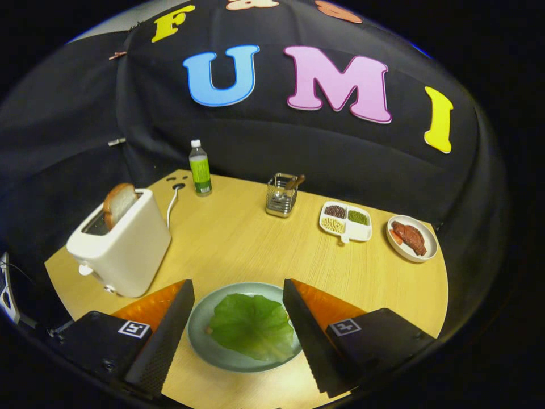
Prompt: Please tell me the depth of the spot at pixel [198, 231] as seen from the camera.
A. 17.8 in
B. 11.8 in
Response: A

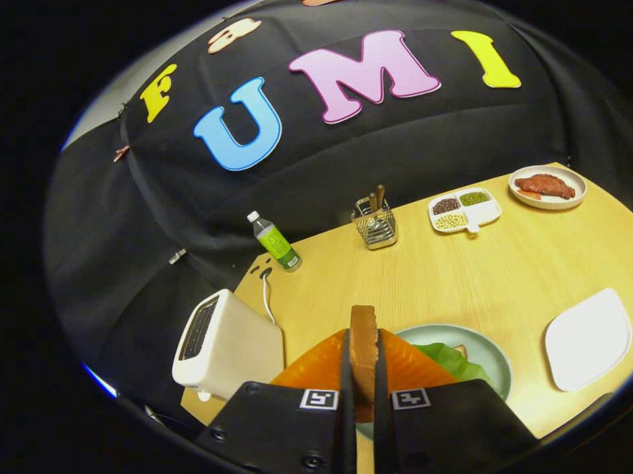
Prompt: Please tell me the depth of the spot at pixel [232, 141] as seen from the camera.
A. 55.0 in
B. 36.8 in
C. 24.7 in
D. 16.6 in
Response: C

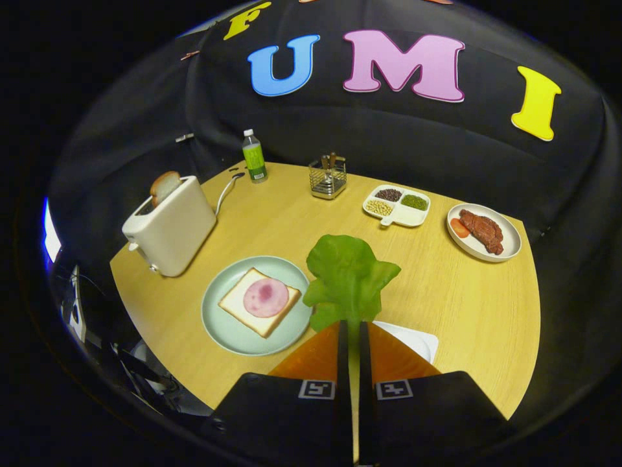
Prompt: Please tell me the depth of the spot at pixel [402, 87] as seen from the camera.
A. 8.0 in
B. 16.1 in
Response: B

